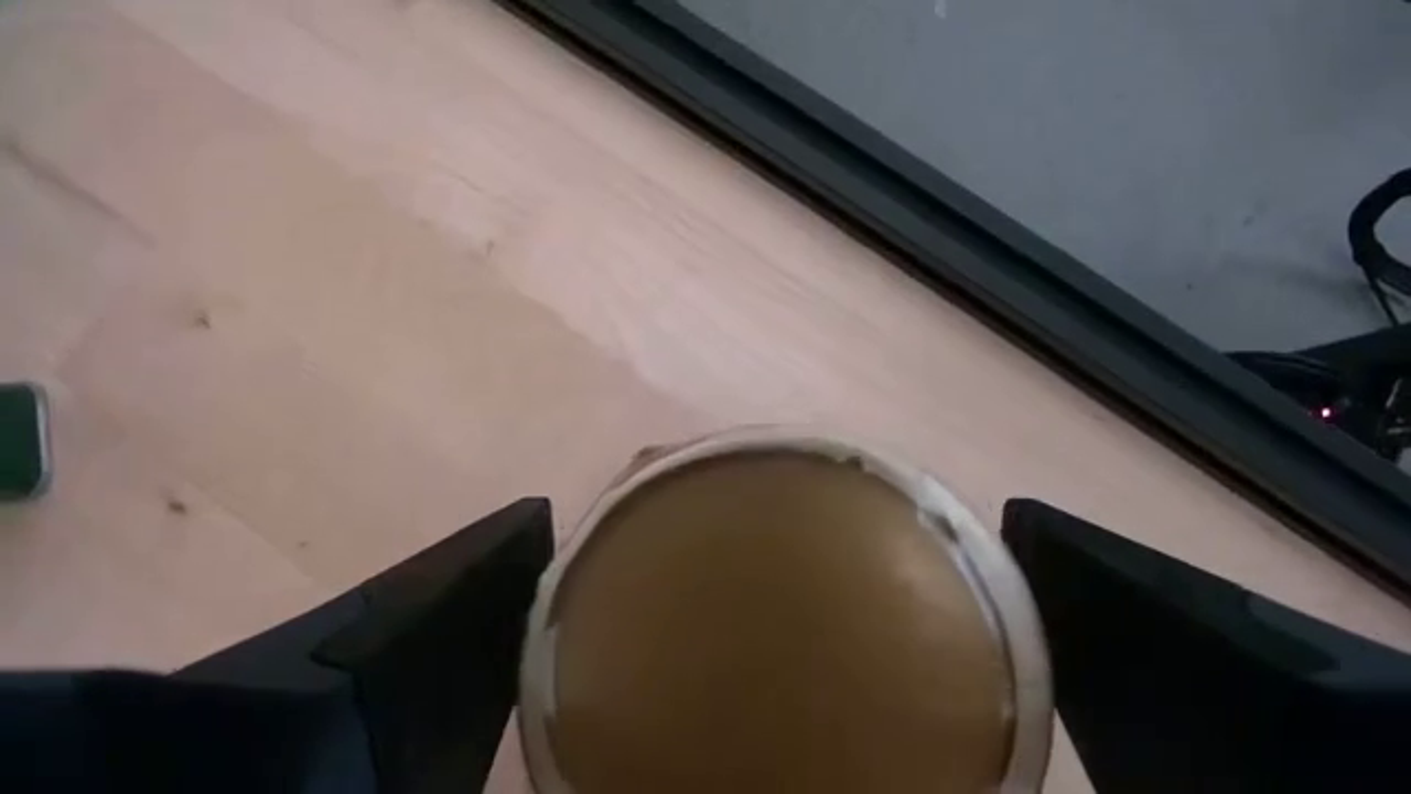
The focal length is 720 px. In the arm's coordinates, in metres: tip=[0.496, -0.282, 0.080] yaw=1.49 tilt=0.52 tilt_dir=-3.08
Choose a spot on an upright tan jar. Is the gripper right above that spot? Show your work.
Upright tan jar: pixel (783, 607)
Where the gripper would land: (779, 520)
Error right in the image ≈ 0.000 m
Error up in the image ≈ -0.008 m
Image right, in the arm's axes = (cos(yaw), sin(yaw)) = (cos(1.49), sin(1.49)) = (0.081, 0.997)
Image up, in the arm's axes = (-sin(yaw), cos(yaw)) = (-0.997, 0.081)
Move = error right × image right + error up × image up = 0.000 × (0.081, 0.997) + (-0.008) × (-0.997, 0.081) = (0.008, -0.001) m
Target = tip + move = (0.496, -0.282) + (0.008, -0.001) = (0.504, -0.283) m
Length of the move = √(0.008² + (-0.001)²) = 0.008 m
Lined up (within 0.02 m)? 0.008 < 0.02, so yes
